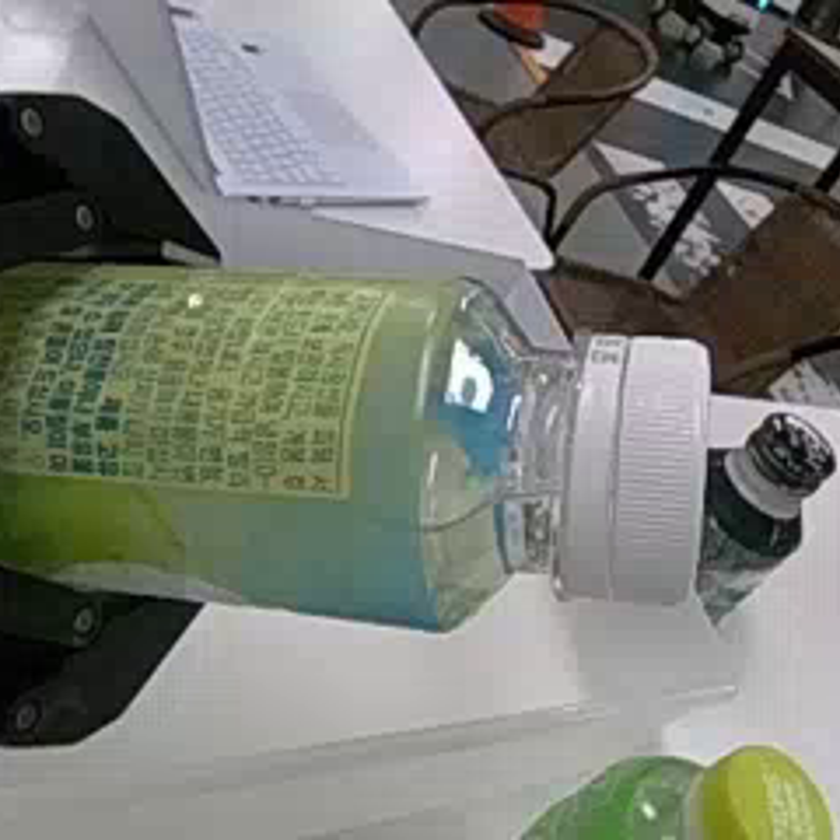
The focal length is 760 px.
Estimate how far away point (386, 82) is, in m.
1.050
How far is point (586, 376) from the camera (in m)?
0.116
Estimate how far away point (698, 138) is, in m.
4.540
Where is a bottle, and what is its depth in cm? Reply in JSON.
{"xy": [229, 449], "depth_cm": 10.7}
